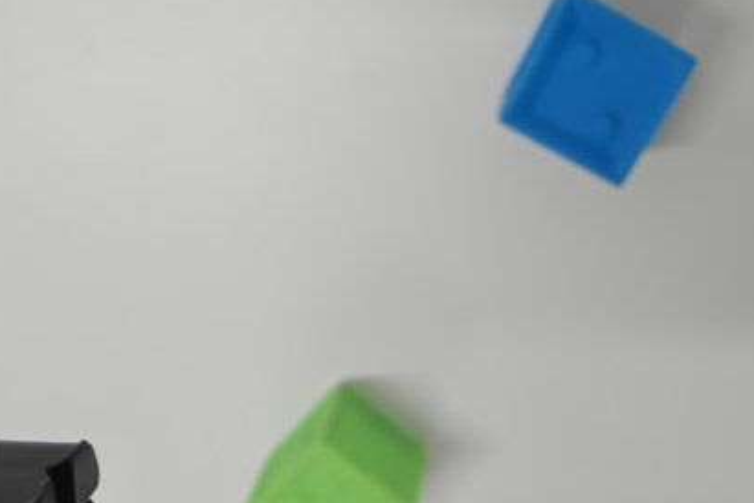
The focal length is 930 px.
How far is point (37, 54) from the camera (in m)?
0.391
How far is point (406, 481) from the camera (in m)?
0.402
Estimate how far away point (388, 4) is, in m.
0.382
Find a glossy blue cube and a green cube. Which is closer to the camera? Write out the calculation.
Glossy blue cube: pixel (593, 90), depth: about 34.1 cm
Green cube: pixel (336, 491), depth: about 38.6 cm
Depths: 34.1 < 38.6
Closer: glossy blue cube
